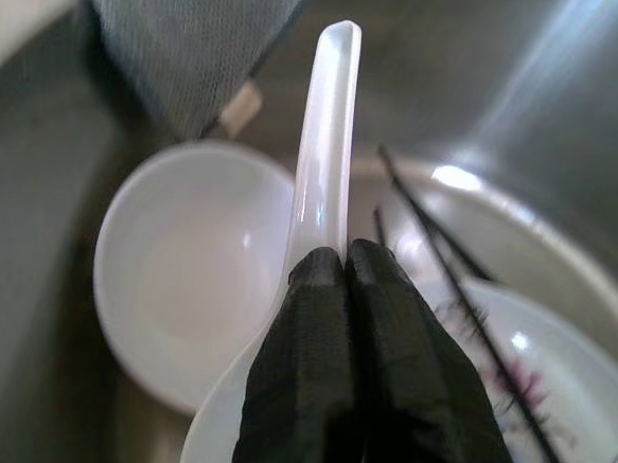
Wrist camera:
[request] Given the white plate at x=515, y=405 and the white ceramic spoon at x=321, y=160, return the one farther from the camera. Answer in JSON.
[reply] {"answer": "white plate"}
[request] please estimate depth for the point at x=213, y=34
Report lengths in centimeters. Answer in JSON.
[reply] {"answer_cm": 20}
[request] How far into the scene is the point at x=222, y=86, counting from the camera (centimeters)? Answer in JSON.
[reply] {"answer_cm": 22}
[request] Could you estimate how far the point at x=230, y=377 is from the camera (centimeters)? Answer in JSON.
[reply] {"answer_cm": 11}
